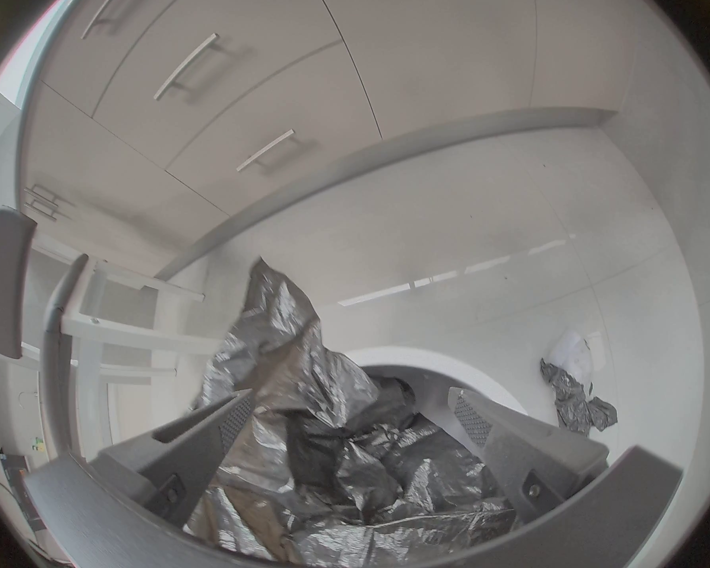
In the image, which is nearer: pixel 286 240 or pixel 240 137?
pixel 240 137

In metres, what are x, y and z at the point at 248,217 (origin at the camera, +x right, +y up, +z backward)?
(-0.352, 0.221, -0.615)

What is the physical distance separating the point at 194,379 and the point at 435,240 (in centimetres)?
83.6

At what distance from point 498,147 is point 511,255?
1.052 feet

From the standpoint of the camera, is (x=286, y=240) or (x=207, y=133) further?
(x=286, y=240)

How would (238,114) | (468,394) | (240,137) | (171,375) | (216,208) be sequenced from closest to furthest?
(468,394) < (238,114) < (240,137) < (216,208) < (171,375)

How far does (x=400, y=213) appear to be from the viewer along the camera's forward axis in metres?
0.459

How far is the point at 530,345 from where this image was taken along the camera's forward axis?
0.945ft

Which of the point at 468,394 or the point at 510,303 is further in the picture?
the point at 510,303

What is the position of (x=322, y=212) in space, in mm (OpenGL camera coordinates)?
(-90, 198, -545)

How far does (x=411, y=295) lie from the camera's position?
1.293ft

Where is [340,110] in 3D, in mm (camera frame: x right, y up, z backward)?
(-25, 331, -321)

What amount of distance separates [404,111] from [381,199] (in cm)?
20.8

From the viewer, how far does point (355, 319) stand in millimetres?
420

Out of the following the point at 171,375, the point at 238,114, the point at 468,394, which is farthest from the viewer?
the point at 171,375

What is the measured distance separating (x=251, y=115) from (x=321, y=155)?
16.9 centimetres

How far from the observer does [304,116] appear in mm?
320

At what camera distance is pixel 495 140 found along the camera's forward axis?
427mm

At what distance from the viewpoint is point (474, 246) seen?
14.84 inches

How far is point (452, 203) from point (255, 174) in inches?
18.00

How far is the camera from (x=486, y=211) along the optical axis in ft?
1.269

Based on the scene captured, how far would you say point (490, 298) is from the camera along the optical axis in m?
0.340

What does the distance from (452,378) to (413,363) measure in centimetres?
2.8
